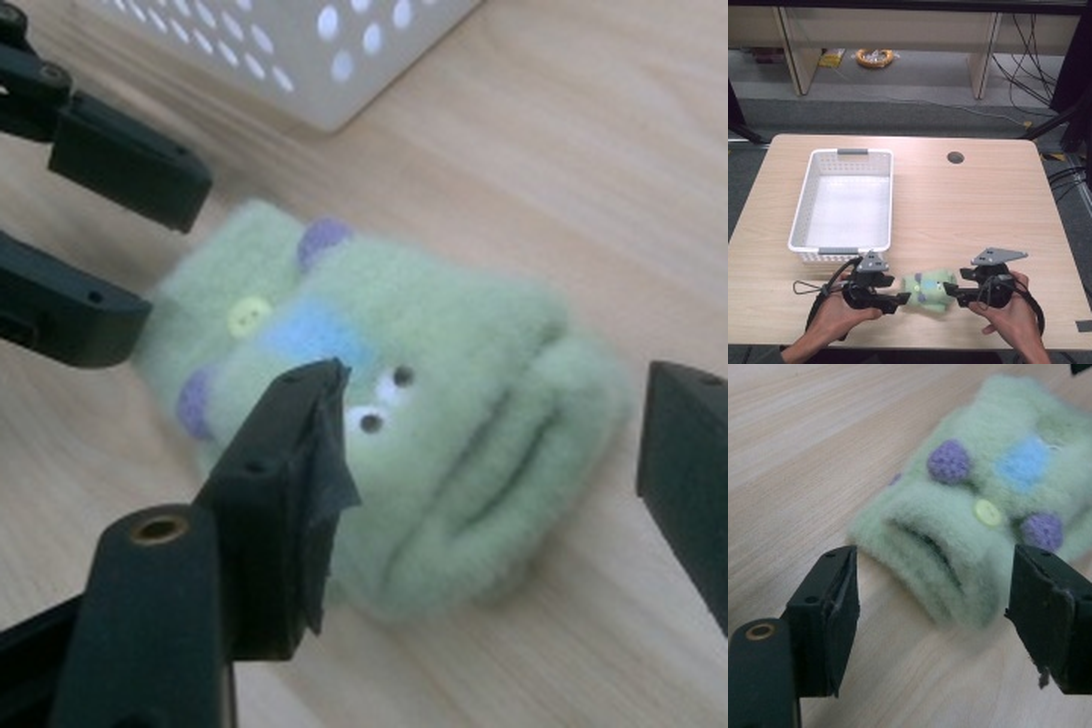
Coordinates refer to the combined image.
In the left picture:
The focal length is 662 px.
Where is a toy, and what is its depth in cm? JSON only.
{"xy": [459, 365], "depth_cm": 13.0}
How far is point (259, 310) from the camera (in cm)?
15.4
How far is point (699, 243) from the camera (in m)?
0.184
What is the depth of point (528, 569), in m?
0.152
